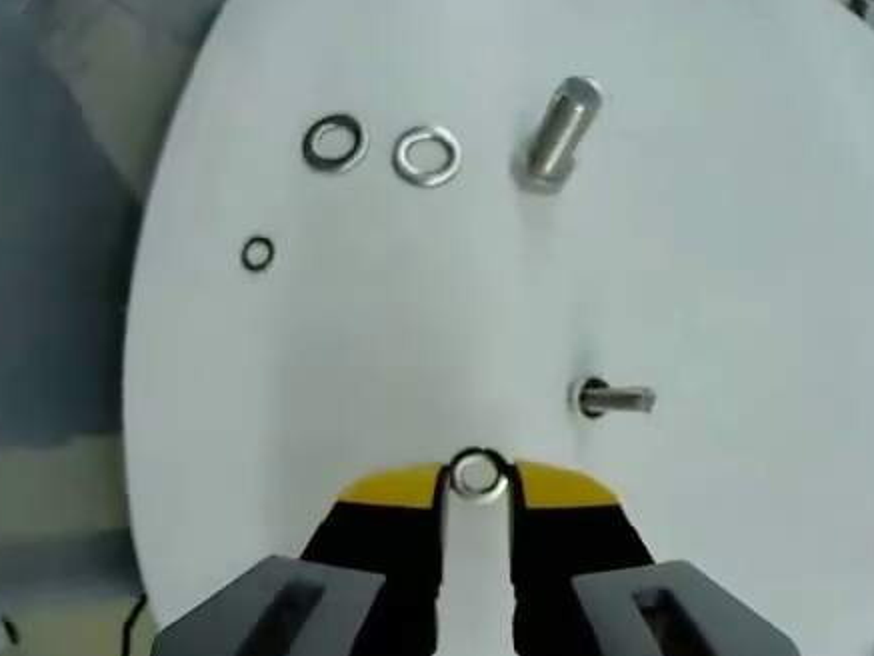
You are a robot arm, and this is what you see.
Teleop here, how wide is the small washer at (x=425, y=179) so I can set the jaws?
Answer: 3.5 cm
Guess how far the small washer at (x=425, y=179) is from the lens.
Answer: 20.6 cm
